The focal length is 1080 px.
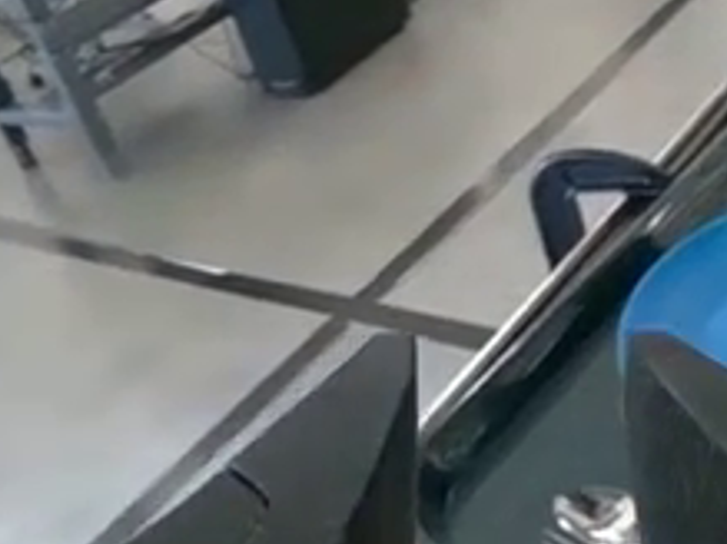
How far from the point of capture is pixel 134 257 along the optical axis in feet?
10.021

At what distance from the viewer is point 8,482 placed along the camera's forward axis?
2.332m

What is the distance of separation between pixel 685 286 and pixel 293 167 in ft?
8.643

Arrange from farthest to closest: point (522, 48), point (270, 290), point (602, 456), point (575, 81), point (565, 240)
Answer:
point (522, 48) > point (575, 81) > point (270, 290) > point (565, 240) > point (602, 456)

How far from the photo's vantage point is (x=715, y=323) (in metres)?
0.588

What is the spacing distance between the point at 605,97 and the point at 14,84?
2291mm

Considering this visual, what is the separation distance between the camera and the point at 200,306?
2.683m

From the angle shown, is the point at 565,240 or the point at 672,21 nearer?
the point at 565,240

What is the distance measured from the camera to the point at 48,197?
3.684 m

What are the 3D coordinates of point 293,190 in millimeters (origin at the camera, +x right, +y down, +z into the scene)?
(-193, -233, 3057)

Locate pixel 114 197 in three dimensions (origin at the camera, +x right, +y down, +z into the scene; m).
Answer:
(-0.787, -0.243, 3.479)

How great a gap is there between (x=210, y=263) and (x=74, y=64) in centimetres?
106.3

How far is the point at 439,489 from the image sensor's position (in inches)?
21.85

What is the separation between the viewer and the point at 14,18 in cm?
351.7

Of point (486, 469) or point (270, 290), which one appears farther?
point (270, 290)

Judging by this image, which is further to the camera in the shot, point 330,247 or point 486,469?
point 330,247

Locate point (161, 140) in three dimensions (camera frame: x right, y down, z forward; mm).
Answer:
(-693, -456, 3743)

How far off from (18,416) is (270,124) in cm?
136.1

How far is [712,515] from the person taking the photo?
3.22 inches

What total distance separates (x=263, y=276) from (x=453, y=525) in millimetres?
2189

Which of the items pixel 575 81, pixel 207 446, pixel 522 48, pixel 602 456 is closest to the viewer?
pixel 602 456

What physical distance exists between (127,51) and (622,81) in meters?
1.697

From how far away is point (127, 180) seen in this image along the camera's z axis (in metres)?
3.554
